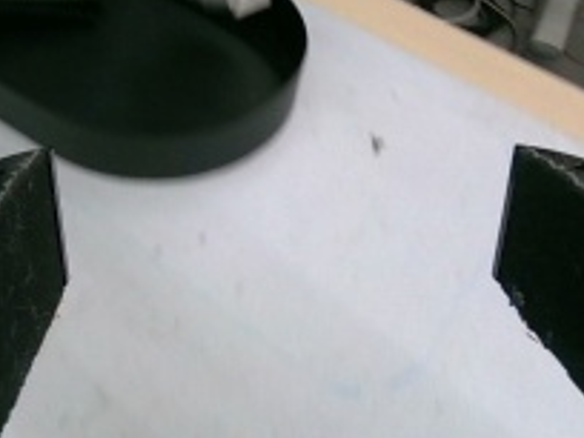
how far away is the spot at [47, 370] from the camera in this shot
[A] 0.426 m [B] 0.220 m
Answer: [B] 0.220 m
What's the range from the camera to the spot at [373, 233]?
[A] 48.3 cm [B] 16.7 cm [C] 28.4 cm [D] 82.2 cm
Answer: [C] 28.4 cm
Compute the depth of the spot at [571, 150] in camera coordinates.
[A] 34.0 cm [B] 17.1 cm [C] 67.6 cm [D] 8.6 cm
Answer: [A] 34.0 cm
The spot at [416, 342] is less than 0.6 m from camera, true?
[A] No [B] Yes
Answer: [B] Yes
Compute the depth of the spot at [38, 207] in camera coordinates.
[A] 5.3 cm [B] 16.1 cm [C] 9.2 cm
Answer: [C] 9.2 cm
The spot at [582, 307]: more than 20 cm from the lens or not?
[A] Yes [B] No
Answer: [B] No
